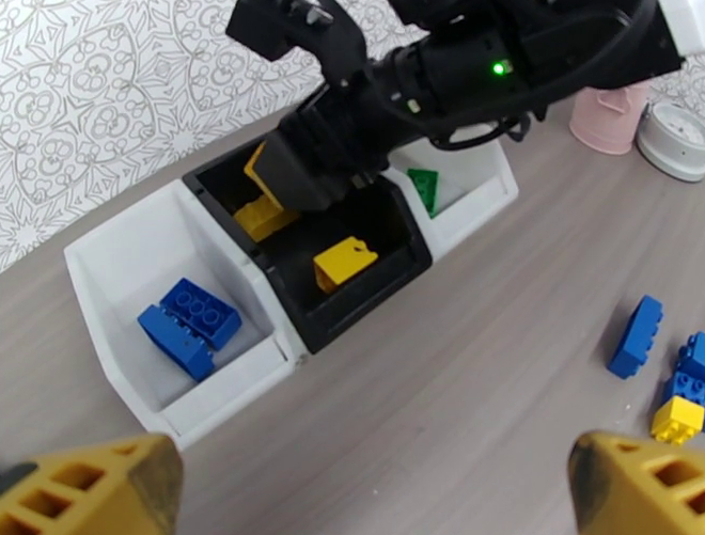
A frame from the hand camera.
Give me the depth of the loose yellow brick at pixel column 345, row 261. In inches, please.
13.4 inches
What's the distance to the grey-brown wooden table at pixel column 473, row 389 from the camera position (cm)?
30.2 centimeters
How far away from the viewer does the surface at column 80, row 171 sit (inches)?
17.8 inches
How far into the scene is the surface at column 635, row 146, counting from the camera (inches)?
19.1 inches
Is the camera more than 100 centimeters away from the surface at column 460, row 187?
nope
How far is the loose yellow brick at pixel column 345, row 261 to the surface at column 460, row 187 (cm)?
16.8 centimeters
